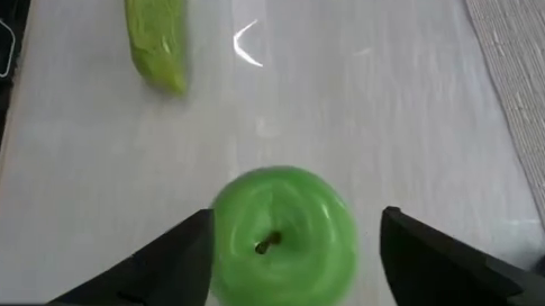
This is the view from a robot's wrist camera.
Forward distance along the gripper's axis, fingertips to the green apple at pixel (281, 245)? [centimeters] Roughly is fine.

5 centimeters.

